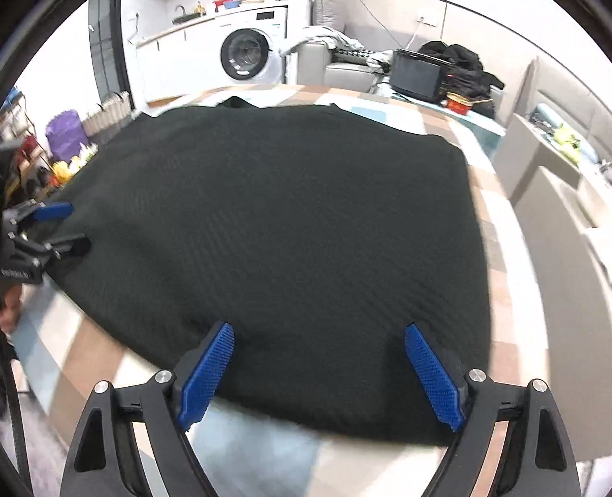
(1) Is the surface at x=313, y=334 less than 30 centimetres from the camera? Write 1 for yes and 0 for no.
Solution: 1
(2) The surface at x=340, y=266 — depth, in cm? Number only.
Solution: 15.2
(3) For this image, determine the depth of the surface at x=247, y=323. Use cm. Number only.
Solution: 12.7
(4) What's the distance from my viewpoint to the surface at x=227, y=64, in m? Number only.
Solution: 1.746
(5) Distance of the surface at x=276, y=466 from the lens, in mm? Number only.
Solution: 87
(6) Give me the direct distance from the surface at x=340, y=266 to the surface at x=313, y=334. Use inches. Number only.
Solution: 1.9
